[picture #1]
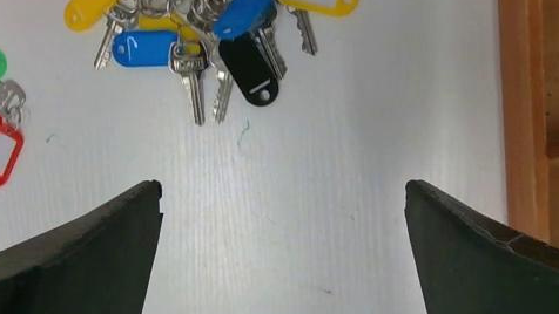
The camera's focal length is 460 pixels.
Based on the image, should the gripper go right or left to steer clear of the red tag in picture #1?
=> Right
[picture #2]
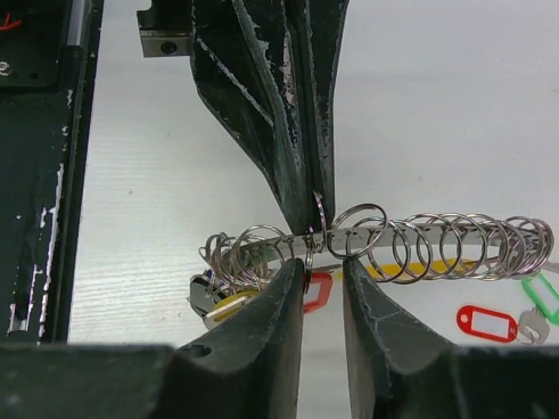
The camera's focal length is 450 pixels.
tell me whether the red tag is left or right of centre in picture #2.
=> Right
